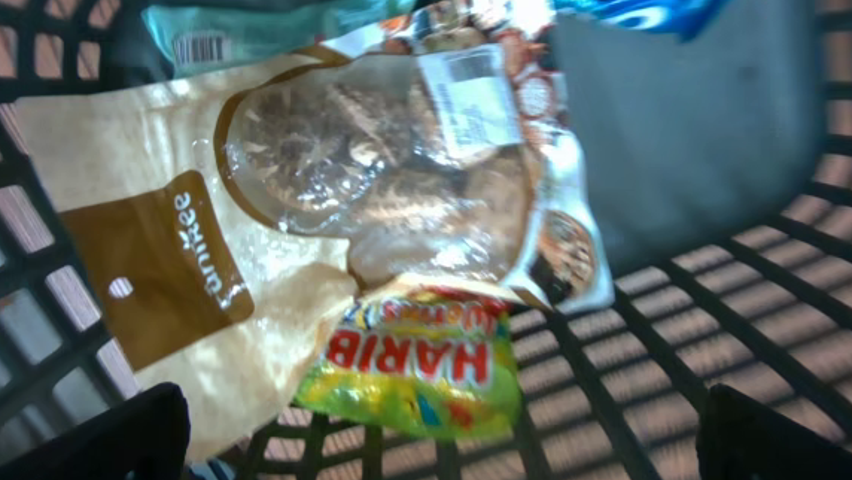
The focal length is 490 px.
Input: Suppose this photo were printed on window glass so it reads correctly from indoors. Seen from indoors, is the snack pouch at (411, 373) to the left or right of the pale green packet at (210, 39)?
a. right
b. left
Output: a
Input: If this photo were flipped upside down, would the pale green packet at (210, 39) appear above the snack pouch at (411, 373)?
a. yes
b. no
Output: b
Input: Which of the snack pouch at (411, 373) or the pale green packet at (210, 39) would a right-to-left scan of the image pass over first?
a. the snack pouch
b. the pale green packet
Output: a
